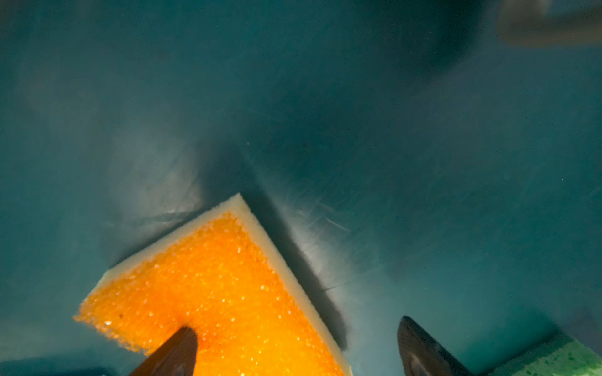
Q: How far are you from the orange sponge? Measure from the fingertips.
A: about 4.2 centimeters
